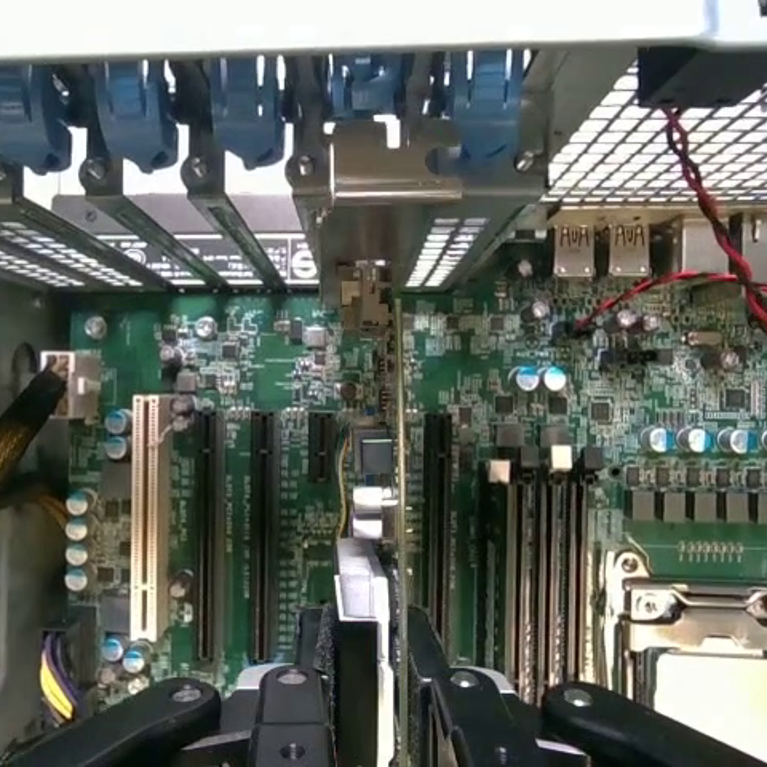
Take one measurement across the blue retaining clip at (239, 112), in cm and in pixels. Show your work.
Actual size ≈ 1.1 cm
Opposite edges: (214, 115), (280, 109)
Size in the image = √((280 − 214)² + (115 − 109)²) = 66 px
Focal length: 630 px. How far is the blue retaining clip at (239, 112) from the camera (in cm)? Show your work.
Depth = focal length × actual size / size in the image = 630 × 1.1 / 66 = 10.5 cm
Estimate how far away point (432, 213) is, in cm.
12.7
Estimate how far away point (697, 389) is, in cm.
21.9
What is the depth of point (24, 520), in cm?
21.9
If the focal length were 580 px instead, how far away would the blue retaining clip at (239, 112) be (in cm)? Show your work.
Depth = focal length × actual size / size in the image = 580 × 1.1 / 66 = 9.7 cm
